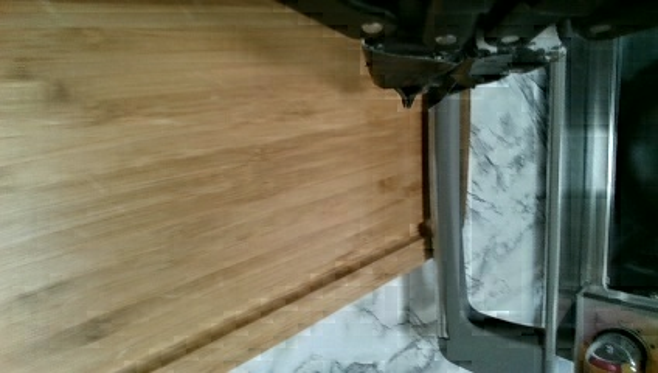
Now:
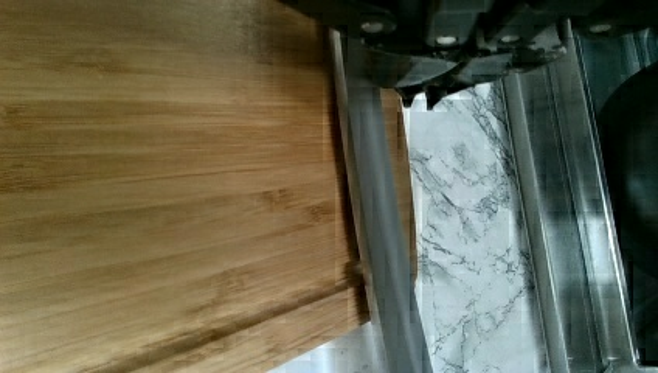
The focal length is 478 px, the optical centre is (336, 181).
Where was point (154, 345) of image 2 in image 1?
[322, 277]
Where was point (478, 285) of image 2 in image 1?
[500, 223]
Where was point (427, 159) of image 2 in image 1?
[479, 130]
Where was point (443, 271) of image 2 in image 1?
[477, 215]
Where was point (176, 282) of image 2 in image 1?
[333, 241]
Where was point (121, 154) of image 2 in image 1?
[310, 168]
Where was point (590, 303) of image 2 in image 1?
[581, 241]
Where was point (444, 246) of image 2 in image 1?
[481, 196]
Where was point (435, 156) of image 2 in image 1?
[485, 127]
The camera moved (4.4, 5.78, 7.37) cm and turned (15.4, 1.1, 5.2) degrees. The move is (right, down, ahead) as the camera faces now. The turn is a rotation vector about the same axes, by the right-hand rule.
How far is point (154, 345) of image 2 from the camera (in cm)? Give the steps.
Match in image 1: (322, 277)
Lens distortion: small
Corrected for the turn = (322, 277) rotated by (-15.4, -1.1, -5.2) degrees = (327, 423)
Disparity in x = 327 − 154 = 173 px
Pixels from centre = 327 − 336 = -9 px
Depth = (focal length × move right − pixels from centre × move ahead) / disparity = (478 × 4.4 − (-9) × 7.37) / 173 = (2103.2 − (-66.33)) / 173 = 2169.53 / 173 = 12.5 cm
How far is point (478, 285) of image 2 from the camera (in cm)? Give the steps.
Match in image 1: (500, 223)
Lens distortion: small
Corrected for the turn = (500, 223) rotated by (-15.4, -1.1, -5.2) degrees = (508, 342)
Disparity in y = 342 − 285 = 57 px
Pixels from centre = 342 − 181 = 161 px
Depth = (focal length × move down − pixels from centre × move ahead) / disparity = (478 × 5.78 − 161 × 7.37) / 57 = (2762.84 − 1186.57) / 57 = 1576.27 / 57 = 27.7 cm
